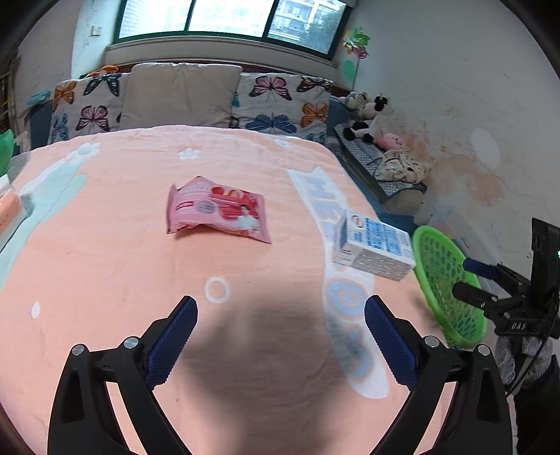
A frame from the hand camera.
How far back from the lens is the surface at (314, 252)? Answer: 266 millimeters
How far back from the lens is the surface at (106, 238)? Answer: 195 millimeters
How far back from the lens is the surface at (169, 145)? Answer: 352 millimeters
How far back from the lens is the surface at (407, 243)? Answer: 260 millimeters
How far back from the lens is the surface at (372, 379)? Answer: 169 millimeters
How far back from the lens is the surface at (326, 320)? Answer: 207 millimeters
